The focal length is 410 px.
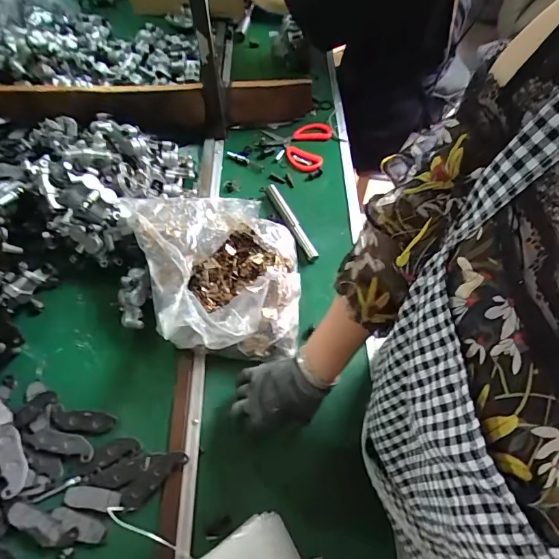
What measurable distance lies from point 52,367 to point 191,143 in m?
0.520

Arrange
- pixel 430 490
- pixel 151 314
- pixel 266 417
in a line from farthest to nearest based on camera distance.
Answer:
pixel 151 314 > pixel 266 417 > pixel 430 490

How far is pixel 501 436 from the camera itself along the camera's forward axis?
0.221 metres

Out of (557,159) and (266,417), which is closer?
(557,159)

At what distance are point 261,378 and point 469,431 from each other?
32.1cm

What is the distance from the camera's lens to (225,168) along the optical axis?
2.710 feet

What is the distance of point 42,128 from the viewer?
2.764 feet

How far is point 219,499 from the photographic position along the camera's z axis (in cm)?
51.9

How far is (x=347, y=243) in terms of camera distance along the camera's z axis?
0.723 m

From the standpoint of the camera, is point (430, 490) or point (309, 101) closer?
point (430, 490)

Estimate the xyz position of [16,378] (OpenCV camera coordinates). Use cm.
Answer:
(-39.9, 15.1, 63.2)

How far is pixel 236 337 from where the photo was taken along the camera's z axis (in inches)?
21.29

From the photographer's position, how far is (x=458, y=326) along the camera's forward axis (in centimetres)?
24.9

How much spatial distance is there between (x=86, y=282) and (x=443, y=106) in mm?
908

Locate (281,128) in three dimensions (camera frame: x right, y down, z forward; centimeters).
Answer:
(0.6, -33.6, 89.5)

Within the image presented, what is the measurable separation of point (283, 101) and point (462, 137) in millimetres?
654

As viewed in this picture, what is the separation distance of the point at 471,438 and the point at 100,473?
0.496 m

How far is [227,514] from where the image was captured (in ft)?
1.676

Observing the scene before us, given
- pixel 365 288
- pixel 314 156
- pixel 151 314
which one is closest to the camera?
pixel 365 288

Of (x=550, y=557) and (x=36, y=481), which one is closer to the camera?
(x=550, y=557)

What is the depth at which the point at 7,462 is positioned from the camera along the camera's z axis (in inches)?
21.02

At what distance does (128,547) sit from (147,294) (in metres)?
0.331

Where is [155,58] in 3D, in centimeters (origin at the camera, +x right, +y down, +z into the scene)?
(-30.8, -55.0, 101.0)
